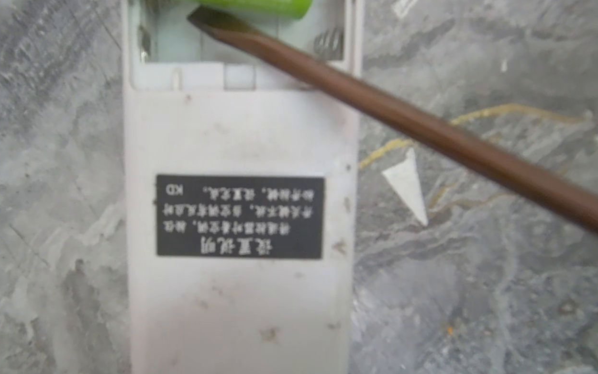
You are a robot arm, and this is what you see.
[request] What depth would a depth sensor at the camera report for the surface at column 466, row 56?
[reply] 9.8 cm
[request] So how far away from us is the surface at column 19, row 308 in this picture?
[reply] 7.8 cm
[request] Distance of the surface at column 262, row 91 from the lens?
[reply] 6.9 cm
